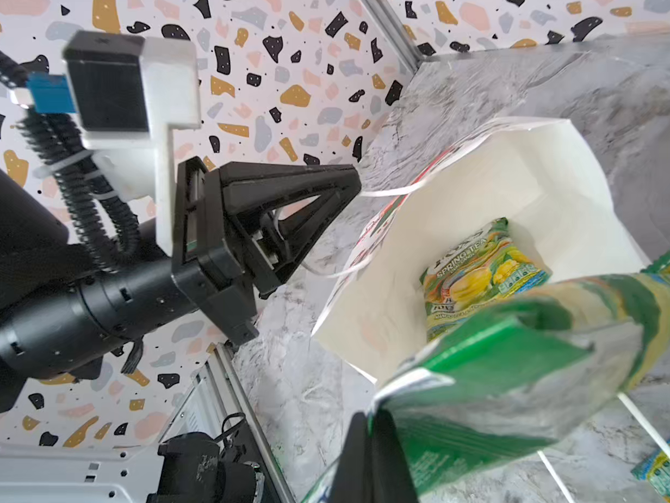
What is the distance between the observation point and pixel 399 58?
0.799 m

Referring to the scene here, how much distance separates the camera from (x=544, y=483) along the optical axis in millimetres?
315

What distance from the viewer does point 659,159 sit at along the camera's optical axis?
348 millimetres

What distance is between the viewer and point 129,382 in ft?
2.477

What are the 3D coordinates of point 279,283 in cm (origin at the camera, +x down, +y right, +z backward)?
(1.8, -3.3, -23.4)

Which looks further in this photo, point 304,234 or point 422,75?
point 422,75

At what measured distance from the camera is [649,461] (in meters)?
0.255

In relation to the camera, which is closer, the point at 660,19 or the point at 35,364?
the point at 35,364

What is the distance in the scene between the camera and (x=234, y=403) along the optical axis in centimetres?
67.6

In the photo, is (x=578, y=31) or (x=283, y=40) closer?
(x=578, y=31)

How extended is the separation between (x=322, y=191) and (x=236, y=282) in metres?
0.069

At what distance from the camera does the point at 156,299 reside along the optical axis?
21.0cm

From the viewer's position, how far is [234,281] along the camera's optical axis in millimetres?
189

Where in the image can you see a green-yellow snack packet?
(535,344)

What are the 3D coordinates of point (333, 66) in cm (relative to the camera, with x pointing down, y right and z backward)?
(-36.4, 0.0, -74.1)

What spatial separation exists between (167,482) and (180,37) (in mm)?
600

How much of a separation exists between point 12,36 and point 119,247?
0.539m

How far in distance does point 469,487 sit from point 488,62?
60.4 centimetres
